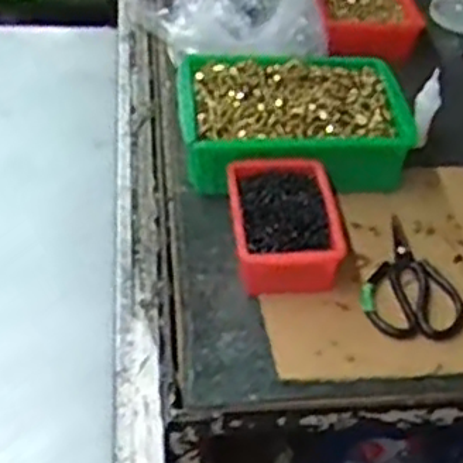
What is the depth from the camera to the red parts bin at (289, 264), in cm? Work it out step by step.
Opposite edges: (287, 158), (287, 293)
Physical size across the view ≈ 13.2 cm
Size in pixels = 293 - 158 = 135 px
Focal length ≈ 830 px
Distance = focal length · physical size / size in pixels = 830 · 13.2 / 135 = 81.2 cm
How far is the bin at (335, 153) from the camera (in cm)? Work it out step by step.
Opposite edges: (179, 124), (415, 124)
Physical size across the view ≈ 27.0 cm
Size in pixels = 415 - 179 = 236 px
Distance = focal length · physical size / size in pixels = 830 · 27.0 / 236 = 95.0 cm
